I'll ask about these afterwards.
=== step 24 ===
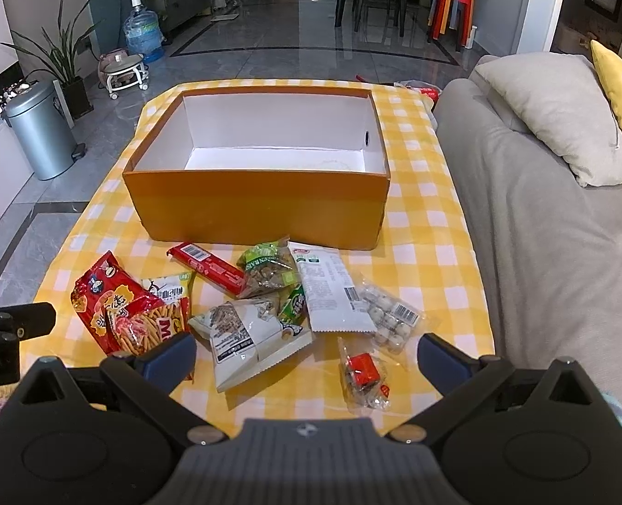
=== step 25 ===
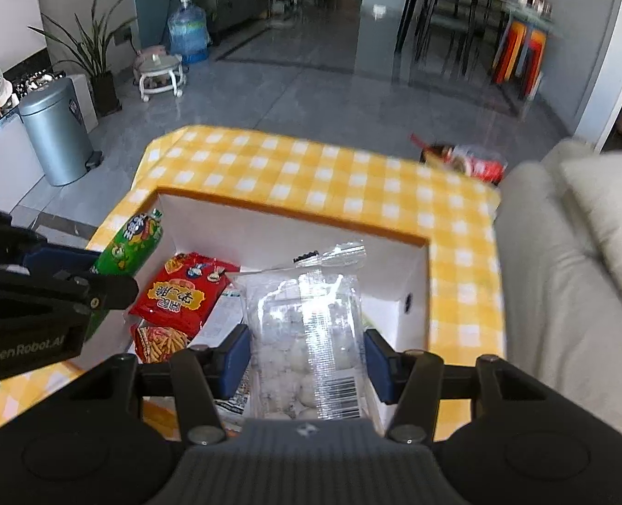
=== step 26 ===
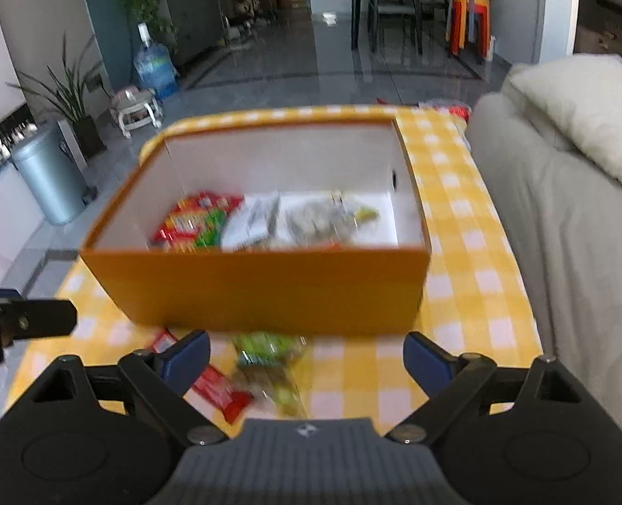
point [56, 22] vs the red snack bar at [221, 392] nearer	The red snack bar at [221, 392].
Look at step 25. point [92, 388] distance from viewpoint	68mm.
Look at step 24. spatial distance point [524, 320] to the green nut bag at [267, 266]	423mm.
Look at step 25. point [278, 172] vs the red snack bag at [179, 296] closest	The red snack bag at [179, 296].
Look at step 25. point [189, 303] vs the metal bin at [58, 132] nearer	Point [189, 303].
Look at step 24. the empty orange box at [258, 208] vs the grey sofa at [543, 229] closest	The empty orange box.
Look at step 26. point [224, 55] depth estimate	2870mm.
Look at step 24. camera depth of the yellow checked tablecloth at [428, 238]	435mm.
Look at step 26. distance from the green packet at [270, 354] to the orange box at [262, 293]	50mm.
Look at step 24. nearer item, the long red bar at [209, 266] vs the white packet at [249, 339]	The white packet.
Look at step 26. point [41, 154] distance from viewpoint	994mm.
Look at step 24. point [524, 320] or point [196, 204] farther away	Point [524, 320].
